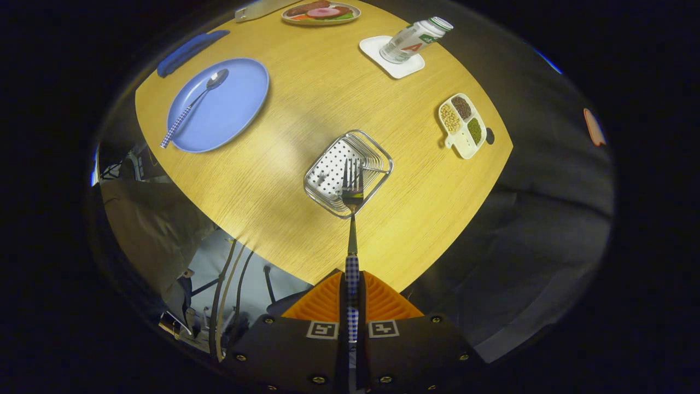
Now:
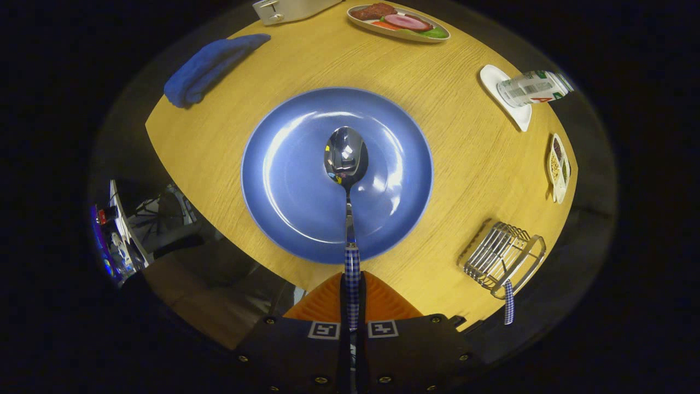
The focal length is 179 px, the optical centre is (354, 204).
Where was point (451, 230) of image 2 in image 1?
[288, 147]
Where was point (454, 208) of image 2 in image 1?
[291, 129]
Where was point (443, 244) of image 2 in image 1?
[281, 160]
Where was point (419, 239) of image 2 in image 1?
[259, 152]
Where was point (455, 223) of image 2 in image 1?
[293, 142]
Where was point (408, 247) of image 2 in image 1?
[250, 158]
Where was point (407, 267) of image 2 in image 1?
[250, 177]
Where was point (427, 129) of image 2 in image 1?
[281, 78]
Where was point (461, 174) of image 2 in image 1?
[302, 104]
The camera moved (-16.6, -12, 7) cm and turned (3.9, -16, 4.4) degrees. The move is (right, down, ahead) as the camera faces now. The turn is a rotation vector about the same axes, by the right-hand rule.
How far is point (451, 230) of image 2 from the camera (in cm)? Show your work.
Match in image 1: (288, 147)
Lens distortion: too large to triangulate
Depth by eye: about 21.6 cm
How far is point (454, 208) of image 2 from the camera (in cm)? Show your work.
Match in image 1: (291, 129)
Lens distortion: too large to triangulate
Depth by eye: about 21.0 cm
